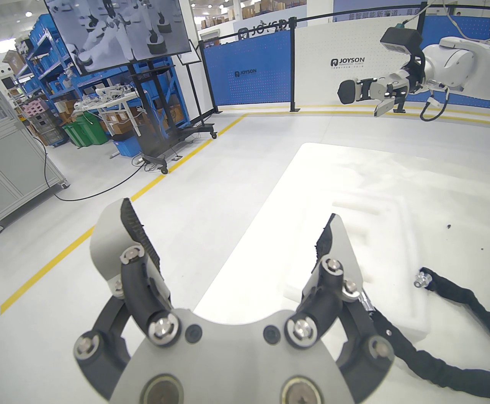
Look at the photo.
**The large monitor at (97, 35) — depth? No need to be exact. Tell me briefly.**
52 inches from the camera.

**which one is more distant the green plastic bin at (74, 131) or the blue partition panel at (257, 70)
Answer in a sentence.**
The green plastic bin sits farther back.

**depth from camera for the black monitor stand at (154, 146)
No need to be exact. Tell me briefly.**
Looks like 86 inches.

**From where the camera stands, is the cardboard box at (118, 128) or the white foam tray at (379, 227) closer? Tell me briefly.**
The white foam tray, by the look of it.

